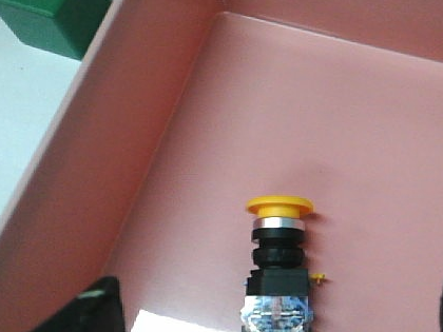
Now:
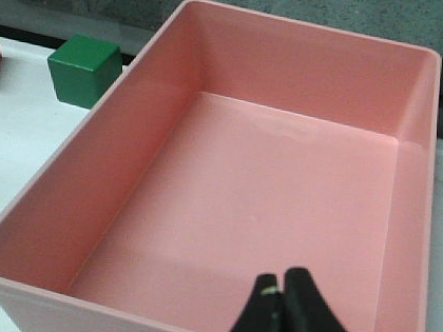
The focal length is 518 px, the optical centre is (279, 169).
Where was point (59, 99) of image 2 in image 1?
[22, 40]
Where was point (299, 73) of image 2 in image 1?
out of view
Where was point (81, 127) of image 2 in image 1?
[16, 214]
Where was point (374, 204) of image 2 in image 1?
out of view
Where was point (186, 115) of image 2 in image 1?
[203, 60]
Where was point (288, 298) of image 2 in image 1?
on the gripper
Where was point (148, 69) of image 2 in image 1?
[124, 43]
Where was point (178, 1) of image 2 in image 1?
out of view
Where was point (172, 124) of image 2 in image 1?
[183, 84]
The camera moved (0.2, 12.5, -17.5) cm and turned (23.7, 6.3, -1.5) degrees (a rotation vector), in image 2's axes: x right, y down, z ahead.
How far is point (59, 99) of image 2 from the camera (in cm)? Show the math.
In image 1: (22, 40)
Lens distortion: small
Corrected for the turn = (22, 40) rotated by (-23.7, -6.3, 1.5) degrees = (-47, 249)
Shift in y = 249 - 99 = 150 px
Pixels from centre = 249 - 169 = 80 px
Depth = (focal length * move down - pixels from centre * move ahead) / shift = (518 * 12.5 - 80 * (-17.5)) / 150 = (6475 - (-1400)) / 150 = 7875 / 150 = 52.5 cm
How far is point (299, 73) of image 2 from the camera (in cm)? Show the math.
In image 1: out of view, so can't triangulate
Estimated depth ~ 51.1 cm
